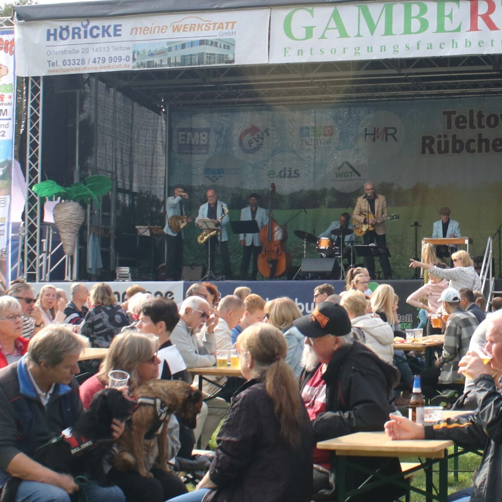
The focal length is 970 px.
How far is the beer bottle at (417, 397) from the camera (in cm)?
430.1
